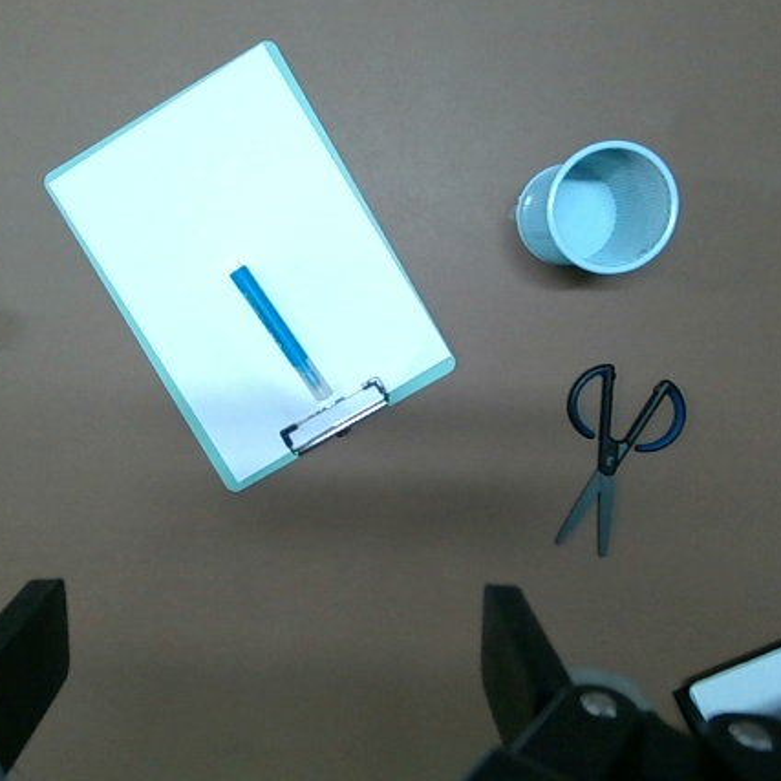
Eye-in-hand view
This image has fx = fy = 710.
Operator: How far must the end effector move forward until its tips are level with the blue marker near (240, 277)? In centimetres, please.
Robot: 42.3 cm
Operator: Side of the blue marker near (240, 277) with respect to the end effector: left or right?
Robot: left
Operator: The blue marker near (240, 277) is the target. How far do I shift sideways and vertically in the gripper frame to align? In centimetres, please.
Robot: 5.6 cm to the left, 6.7 cm up
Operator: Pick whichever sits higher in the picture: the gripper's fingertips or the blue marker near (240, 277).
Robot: the blue marker near (240, 277)
